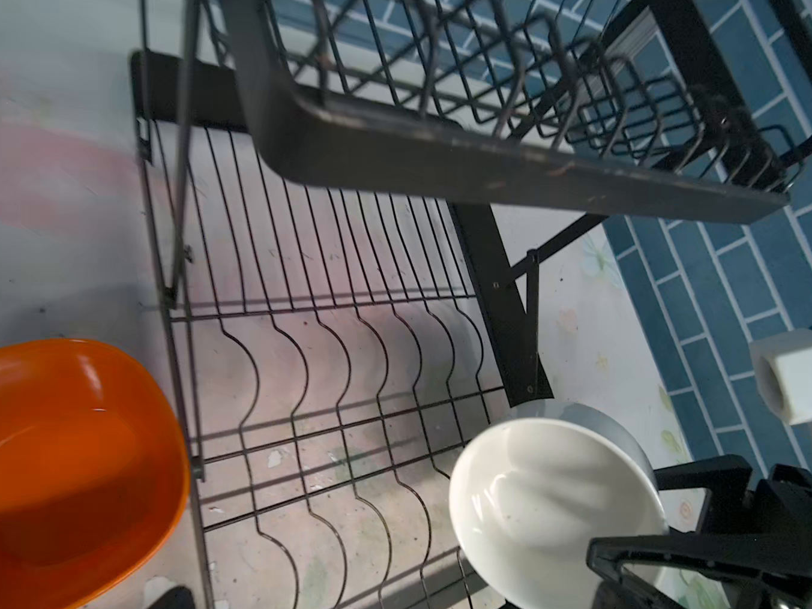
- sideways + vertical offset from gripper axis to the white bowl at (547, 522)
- right 0.095 m, down 0.107 m
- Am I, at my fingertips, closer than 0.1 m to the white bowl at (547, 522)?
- no
